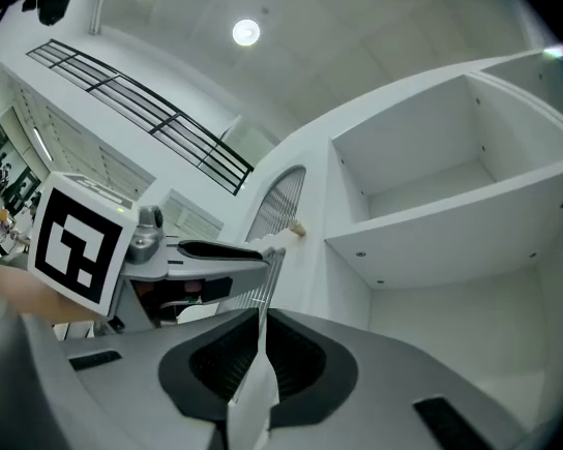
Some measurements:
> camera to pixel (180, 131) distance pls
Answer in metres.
1.972 m
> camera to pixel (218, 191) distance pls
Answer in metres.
1.953 m
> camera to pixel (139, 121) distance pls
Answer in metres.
1.526 m
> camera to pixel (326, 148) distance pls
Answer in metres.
0.374 m
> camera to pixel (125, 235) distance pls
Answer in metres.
0.058 m
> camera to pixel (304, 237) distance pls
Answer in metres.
0.241 m
